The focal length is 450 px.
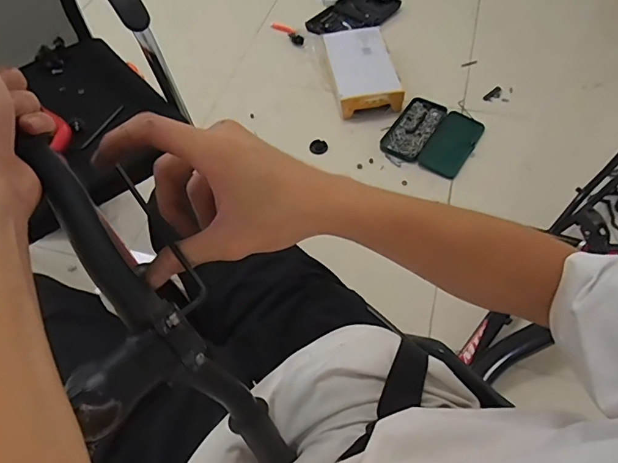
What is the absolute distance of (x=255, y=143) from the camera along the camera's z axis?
27.0 centimetres

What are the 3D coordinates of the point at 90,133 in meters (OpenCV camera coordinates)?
(-0.381, -0.171, 0.786)

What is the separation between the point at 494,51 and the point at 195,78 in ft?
3.273

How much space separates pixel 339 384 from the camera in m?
0.399

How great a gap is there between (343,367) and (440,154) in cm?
103.6

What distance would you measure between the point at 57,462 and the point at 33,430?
0.017 metres

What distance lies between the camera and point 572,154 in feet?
4.965

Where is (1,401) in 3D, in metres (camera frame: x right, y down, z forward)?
(-0.127, 0.070, 0.186)

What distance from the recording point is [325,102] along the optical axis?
58.85 inches

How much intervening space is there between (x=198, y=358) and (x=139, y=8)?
65.6cm

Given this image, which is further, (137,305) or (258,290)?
(258,290)

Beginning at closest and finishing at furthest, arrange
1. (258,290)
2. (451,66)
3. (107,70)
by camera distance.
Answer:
(258,290) < (107,70) < (451,66)

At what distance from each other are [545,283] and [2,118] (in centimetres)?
37.3

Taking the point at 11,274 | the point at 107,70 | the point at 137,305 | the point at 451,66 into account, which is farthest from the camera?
the point at 451,66

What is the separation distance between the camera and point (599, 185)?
1259 mm

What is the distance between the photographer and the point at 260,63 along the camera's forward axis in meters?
1.586

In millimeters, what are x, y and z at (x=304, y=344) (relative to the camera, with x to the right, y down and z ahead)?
(-4, 119, 475)

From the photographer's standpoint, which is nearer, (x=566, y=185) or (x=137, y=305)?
(x=137, y=305)

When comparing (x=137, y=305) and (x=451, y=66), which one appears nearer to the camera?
(x=137, y=305)

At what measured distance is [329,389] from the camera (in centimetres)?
39.7

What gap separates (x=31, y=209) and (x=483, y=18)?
1.743m

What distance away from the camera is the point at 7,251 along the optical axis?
0.715ft

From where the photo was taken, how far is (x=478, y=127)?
1391 millimetres
